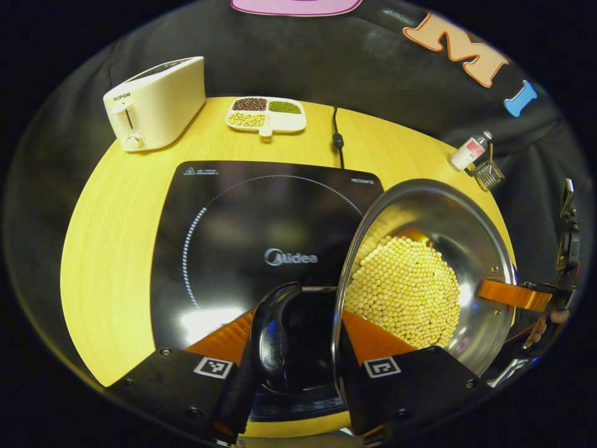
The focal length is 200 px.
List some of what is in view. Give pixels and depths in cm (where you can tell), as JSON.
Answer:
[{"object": "black induction cooktop", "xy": [249, 230], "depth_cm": 19.2}, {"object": "cable", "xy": [337, 137]}, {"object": "steel pot", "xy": [448, 224], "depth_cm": 17.9}, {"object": "white toaster", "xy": [155, 102]}]

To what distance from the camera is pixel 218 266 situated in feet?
0.558

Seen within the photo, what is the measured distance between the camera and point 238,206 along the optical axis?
20.3cm

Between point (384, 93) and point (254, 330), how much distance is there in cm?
57.1

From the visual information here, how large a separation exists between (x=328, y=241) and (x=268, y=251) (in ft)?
0.200

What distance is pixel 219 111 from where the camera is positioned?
1.043ft

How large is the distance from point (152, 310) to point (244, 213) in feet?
0.494

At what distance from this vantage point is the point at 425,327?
143 mm

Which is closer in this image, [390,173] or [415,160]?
[390,173]

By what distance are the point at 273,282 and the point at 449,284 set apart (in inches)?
7.92

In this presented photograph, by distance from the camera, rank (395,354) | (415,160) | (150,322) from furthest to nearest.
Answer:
(415,160) → (150,322) → (395,354)

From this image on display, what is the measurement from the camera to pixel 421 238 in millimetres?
193

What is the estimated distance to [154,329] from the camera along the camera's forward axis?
126 millimetres

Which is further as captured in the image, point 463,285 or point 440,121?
point 440,121

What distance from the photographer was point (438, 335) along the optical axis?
5.45 inches

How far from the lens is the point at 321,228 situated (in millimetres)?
205

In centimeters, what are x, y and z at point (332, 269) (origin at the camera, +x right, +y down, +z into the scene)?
(3.2, 4.9, 18.3)

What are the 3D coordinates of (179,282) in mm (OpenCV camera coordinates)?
(-112, 61, 155)
